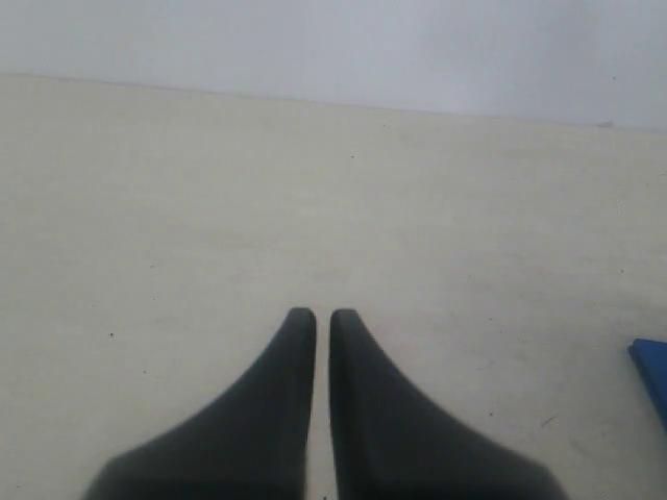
Work out which of the surface at (399, 23) and the surface at (463, 440) is closer to the camera.

Going with the surface at (463, 440).

Of the surface at (599, 154) and the surface at (225, 323), which has the smaller depth?

The surface at (225, 323).

Looking at this photo, what's the depth of the surface at (152, 148)?

About 520 mm.

Guess how far the surface at (609, 269) is from the lens.

The camera is 424 mm from the surface at (609, 269).

What's the camera's distance to the surface at (177, 220)?

Depth: 426 mm.

Using depth, how far is the surface at (599, 154) from the surface at (177, 220)?

My estimate is 477 mm.

What's the straight distance from the surface at (225, 323) over to the surface at (463, 440)?

My estimate is 289 mm.

